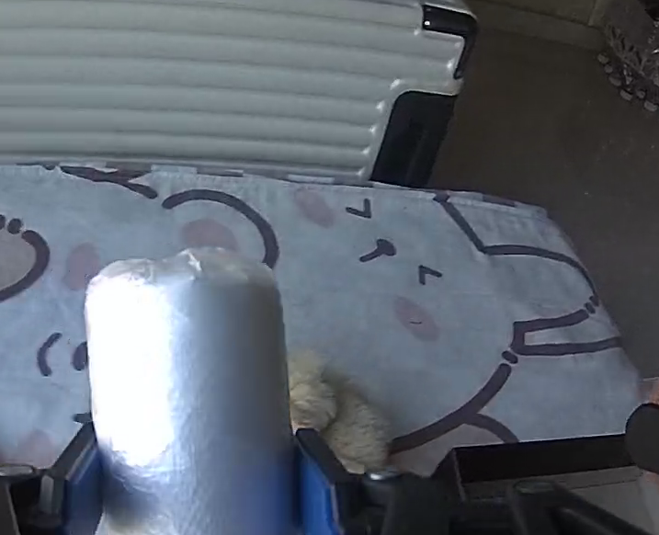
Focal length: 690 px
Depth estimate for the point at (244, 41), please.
53.3 centimeters.
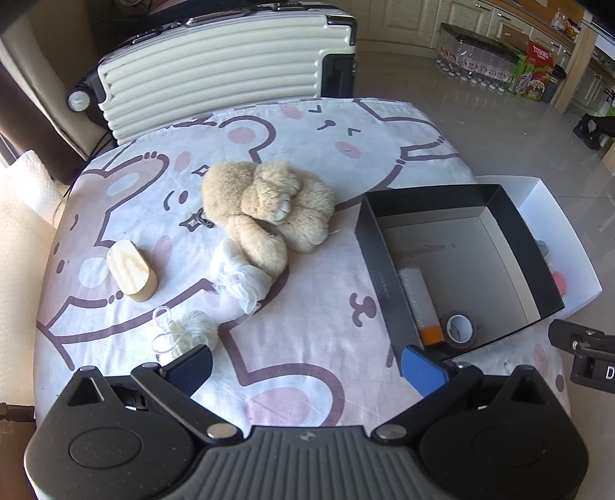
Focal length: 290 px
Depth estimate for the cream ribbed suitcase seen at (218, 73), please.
38.4 centimeters.
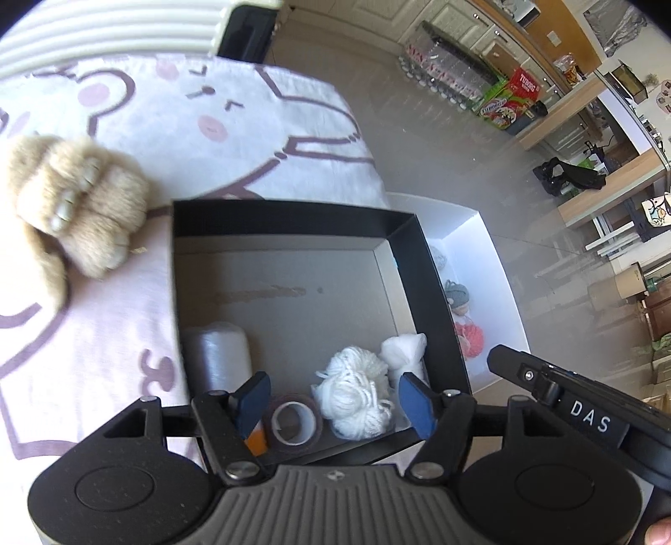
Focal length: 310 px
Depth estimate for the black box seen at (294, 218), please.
22.7 centimeters.
